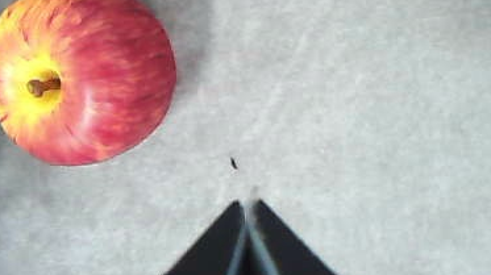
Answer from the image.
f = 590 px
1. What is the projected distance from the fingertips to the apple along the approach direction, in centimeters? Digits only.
9.6
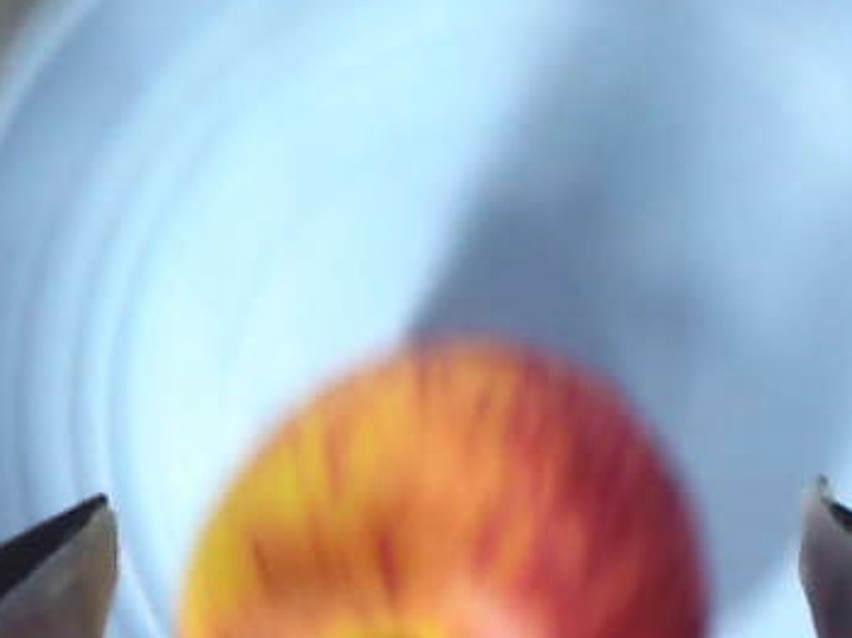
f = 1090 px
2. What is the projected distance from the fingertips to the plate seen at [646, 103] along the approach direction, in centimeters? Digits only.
6.4
